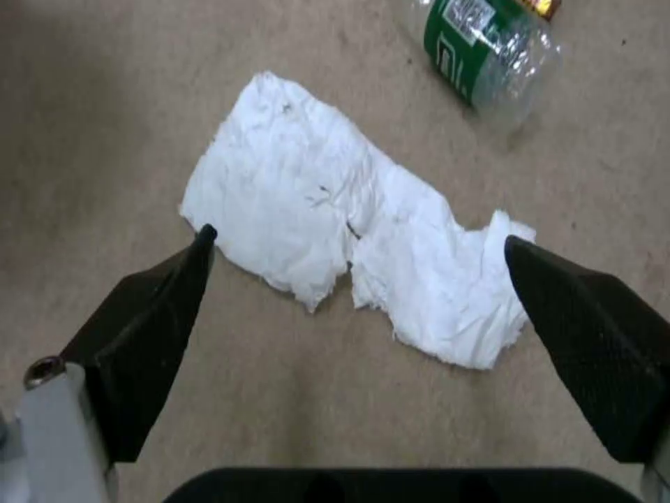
Operator: If I'm looking through this camera, how far away is the surface at [424, 71]?
A) 0.49 m B) 0.98 m C) 0.25 m D) 1.94 m
Robot: C
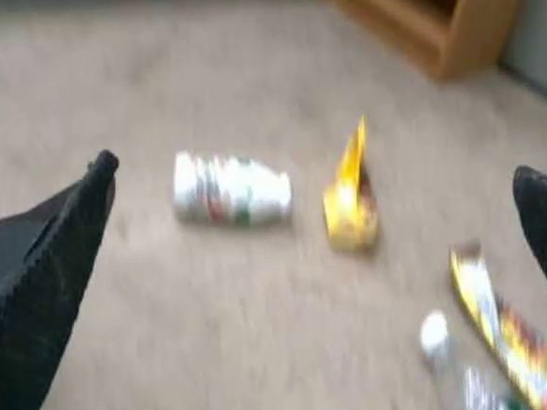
Operator: If I'm looking through this camera, how far away is the white bottle at [230, 189]?
A) 2.24 m B) 0.24 m C) 0.51 m D) 1.07 m
Robot: C
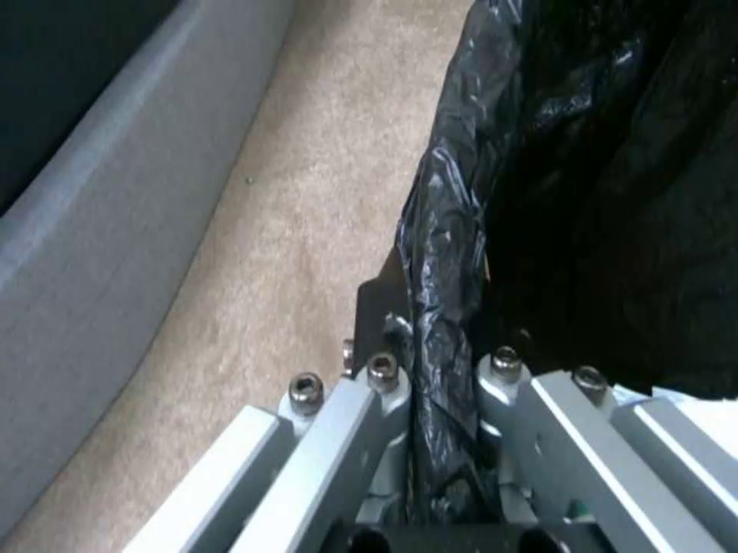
Operator: If I'm looking through this camera, how far away is the surface at [672, 244]?
A) 0.11 m B) 0.21 m
Robot: B
